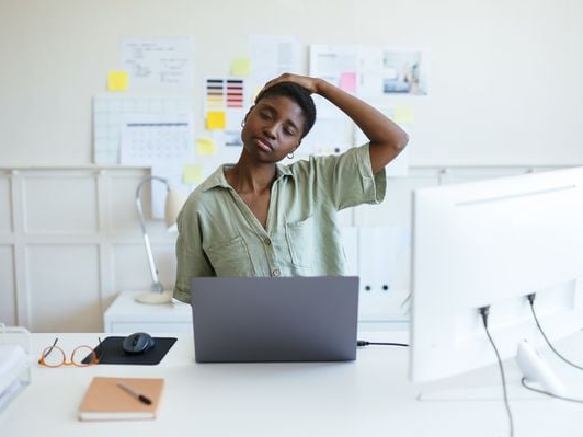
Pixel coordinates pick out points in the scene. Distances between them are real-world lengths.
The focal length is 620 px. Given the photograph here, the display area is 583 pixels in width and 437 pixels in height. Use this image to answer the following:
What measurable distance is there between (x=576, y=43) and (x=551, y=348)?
2219mm

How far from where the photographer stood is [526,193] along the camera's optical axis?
1186 millimetres

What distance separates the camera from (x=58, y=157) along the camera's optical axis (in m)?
3.01

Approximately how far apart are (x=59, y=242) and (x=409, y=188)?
176 cm

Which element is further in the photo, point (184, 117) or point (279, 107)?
point (184, 117)

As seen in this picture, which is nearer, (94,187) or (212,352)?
(212,352)

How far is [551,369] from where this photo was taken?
4.67 feet

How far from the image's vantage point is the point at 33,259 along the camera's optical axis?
10.1 feet

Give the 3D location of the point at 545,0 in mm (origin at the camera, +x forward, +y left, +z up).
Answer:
(3073, -1253, 1077)

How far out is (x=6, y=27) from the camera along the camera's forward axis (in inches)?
115

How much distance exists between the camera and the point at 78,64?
2.96 m

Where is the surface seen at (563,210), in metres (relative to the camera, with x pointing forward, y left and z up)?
(1.26, -0.55, 0.02)

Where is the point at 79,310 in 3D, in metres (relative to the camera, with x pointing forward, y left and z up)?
(3.10, 1.06, -0.46)

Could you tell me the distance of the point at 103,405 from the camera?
120 cm

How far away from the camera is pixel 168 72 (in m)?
2.99

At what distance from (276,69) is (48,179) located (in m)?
1.23

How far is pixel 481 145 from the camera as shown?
10.3 ft

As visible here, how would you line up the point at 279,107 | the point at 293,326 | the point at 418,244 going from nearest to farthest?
the point at 418,244 < the point at 293,326 < the point at 279,107

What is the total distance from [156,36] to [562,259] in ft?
7.48

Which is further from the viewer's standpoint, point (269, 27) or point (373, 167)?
point (269, 27)

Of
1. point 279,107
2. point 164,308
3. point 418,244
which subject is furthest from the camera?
point 164,308

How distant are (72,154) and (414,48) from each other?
175cm

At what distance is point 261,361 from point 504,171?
6.97 feet
